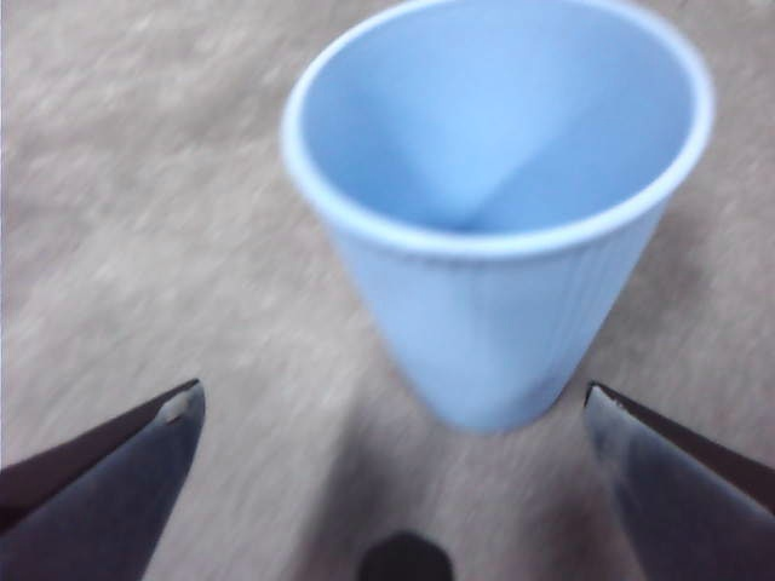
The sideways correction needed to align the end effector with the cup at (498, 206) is 0.033 m right.
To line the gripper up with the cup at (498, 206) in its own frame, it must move 0.034 m up.
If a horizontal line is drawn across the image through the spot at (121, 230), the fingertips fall below it.
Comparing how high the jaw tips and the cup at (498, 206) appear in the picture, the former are lower.
